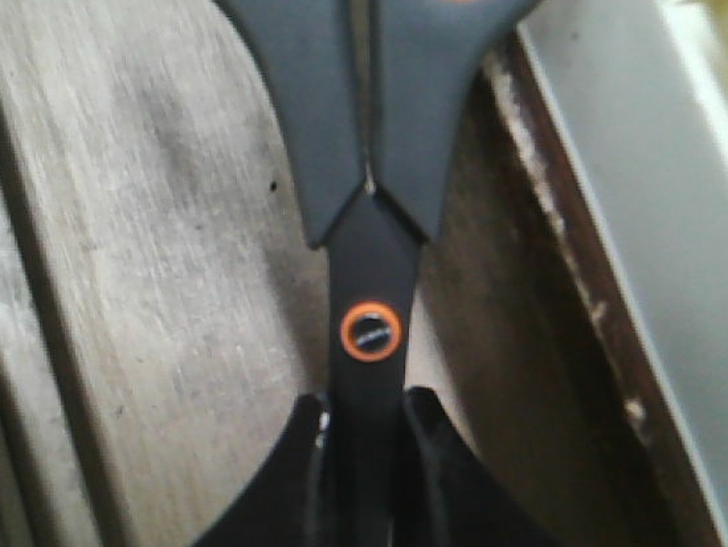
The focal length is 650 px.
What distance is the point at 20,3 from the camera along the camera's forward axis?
16.6 cm

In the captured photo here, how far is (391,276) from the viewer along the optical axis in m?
0.111

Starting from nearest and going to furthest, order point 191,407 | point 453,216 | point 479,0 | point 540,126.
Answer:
point 479,0 → point 540,126 → point 191,407 → point 453,216

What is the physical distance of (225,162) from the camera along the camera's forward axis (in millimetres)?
176

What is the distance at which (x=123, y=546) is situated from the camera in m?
0.147

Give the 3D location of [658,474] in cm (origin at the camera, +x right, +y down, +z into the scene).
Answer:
(5.4, 3.7, 12.0)

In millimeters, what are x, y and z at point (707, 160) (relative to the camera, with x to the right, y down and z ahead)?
(52, -17, 100)

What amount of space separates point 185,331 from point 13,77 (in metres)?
0.076

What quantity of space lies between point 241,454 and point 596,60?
4.66 inches

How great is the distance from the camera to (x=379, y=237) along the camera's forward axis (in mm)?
109

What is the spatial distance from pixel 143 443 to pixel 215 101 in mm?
92

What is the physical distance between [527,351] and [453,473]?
0.127 m

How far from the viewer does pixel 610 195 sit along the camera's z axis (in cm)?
11.5

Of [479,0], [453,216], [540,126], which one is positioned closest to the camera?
[479,0]

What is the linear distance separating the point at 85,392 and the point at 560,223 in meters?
0.112

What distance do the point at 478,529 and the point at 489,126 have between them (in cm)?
7.9

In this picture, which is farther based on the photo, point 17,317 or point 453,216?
point 453,216

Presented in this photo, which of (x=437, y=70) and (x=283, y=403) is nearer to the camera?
(x=437, y=70)

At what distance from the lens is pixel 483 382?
0.651ft

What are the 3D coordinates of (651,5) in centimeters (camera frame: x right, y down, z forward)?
(4.4, -4.1, 10.1)

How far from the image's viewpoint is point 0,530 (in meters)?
0.087

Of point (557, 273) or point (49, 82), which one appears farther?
point (49, 82)

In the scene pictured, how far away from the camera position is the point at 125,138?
168 millimetres
